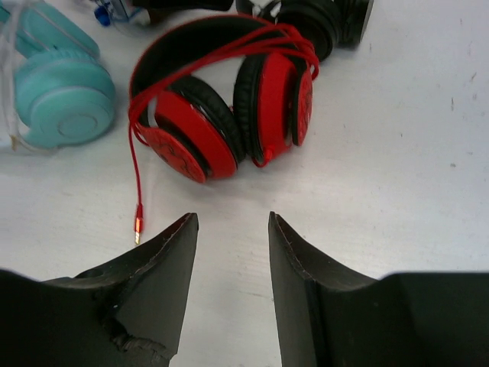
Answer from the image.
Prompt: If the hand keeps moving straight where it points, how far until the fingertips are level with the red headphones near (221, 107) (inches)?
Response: 3.8 in

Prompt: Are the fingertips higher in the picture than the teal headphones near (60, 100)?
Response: Nope

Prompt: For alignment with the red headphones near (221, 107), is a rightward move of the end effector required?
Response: Nope

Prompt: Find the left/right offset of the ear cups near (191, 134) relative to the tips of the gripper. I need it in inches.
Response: Left by 1.3 in

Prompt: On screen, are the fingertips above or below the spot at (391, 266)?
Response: Above

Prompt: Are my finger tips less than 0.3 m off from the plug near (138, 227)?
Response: Yep

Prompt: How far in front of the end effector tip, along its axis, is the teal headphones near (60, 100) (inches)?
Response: 5.0 in

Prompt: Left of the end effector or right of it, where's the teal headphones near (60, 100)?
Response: Left

